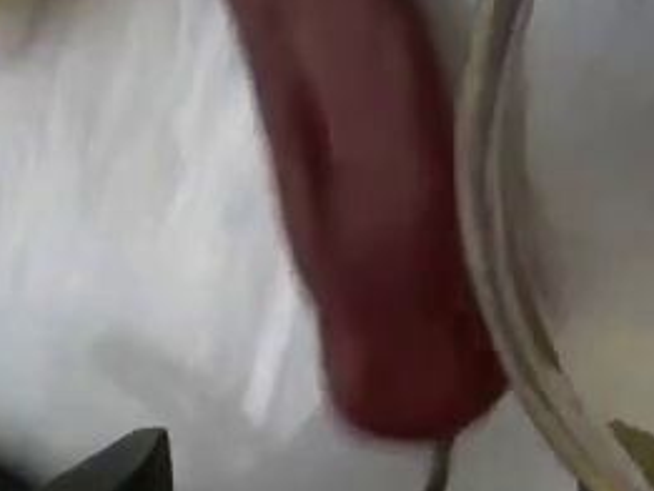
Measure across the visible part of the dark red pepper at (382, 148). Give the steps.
True span ≈ 2.9 cm
Opposite edges: (277, 180), (453, 128)
Apparent span = √((453 - 277)² + (180 - 128)²) = 184 px
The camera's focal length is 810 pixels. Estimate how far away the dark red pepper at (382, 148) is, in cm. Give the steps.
Depth = focal length · true span / apparent span = 810 · 2.9 / 184 = 12.8 cm
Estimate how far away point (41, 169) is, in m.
0.190
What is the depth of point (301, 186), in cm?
13.3
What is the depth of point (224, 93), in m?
0.168
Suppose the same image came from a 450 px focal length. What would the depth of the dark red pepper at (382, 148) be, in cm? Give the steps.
Depth = focal length · true span / apparent span = 450 · 2.9 / 184 = 7.1 cm
